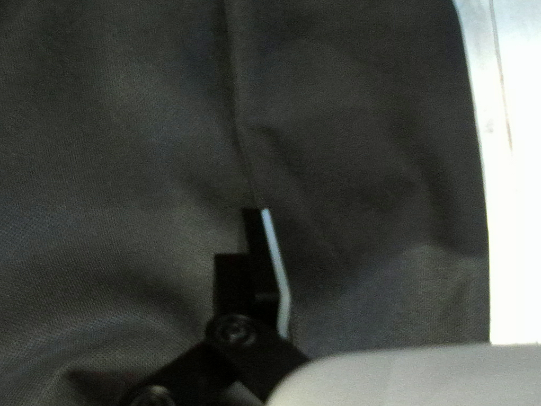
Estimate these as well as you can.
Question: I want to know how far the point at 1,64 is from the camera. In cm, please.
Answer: approximately 15.2 centimeters

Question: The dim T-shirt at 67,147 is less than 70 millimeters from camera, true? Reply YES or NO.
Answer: NO

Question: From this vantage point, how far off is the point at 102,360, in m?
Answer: approximately 0.160 meters

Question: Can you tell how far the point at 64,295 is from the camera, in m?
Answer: approximately 0.157 meters

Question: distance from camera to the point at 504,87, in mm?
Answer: approximately 221 millimeters

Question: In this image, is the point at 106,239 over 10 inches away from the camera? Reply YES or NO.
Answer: NO

